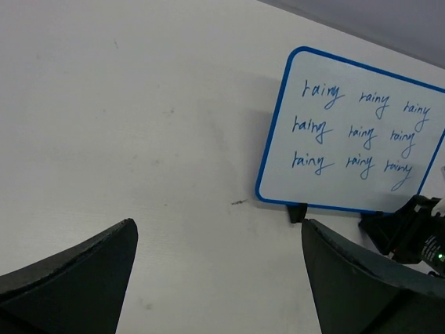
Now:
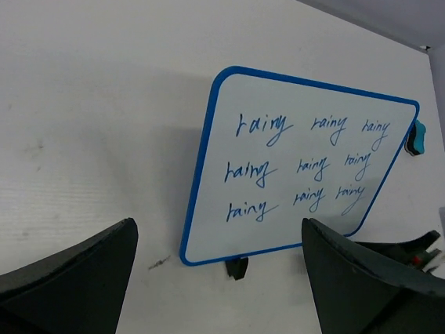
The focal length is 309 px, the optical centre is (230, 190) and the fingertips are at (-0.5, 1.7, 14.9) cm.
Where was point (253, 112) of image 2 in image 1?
[315, 80]
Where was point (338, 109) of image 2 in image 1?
[381, 88]
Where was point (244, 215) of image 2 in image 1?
[306, 165]
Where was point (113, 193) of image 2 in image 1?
[213, 148]
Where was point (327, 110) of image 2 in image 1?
[371, 87]
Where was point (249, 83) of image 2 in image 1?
[313, 59]
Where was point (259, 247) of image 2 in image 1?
[317, 201]
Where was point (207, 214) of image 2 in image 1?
[278, 156]
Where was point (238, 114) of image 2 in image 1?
[304, 80]
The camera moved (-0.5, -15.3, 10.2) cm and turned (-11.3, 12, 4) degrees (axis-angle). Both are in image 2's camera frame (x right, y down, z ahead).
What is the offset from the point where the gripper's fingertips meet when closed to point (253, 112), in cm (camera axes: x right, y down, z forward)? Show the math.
Same point in image 1: (315, 80)
Lens distortion: small
Without the rotation = (315, 80) rotated by (11.3, -12, -4) degrees = (242, 6)
Disparity in y = 6 - 112 = -106 px
Pixels from centre = 6 - 190 = -184 px
Depth = (focal length × move down - pixels from centre × move ahead) / disparity = (309 × (-15.3) - (-184) × 10.2) / (-106) = (-4727.7 - (-1876.8)) / (-106) = -2850.9 / (-106) = 26.9 cm
Right of the camera = (x - centre x) × depth / focal length = (253 - 230) × 26.9 / 309 = 2.0 cm
Down from the camera = (y - centre y) × depth / focal length = (112 - 190) × 26.9 / 309 = -6.8 cm
From the fingertips = (right, down, depth) - fingertips = (2.0, -6.8, 26.9) - (-0.5, 1.7, 14.9) = (2.5, -8.5, 12.0) cm
Between the fingers? no
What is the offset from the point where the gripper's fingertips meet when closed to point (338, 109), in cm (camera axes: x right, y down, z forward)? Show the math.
Same point in image 1: (381, 88)
Lens distortion: small
Without the rotation = (381, 88) rotated by (11.3, -12, -4) degrees = (307, 17)
Disparity in y = 17 - 109 = -92 px
Pixels from centre = 17 - 190 = -173 px
Depth = (focal length × move down - pixels from centre × move ahead) / disparity = (309 × (-15.3) - (-173) × 10.2) / (-92) = (-4727.7 - (-1764.6)) / (-92) = -2963.1 / (-92) = 32.2 cm
Right of the camera ≈ 11.4 cm
Down from the camera ≈ -8.6 cm
From the fingertips = (right, down, depth) - fingertips = (11.4, -8.6, 32.2) - (-0.5, 1.7, 14.9) = (11.9, -10.3, 17.3) cm
Between the fingers? no
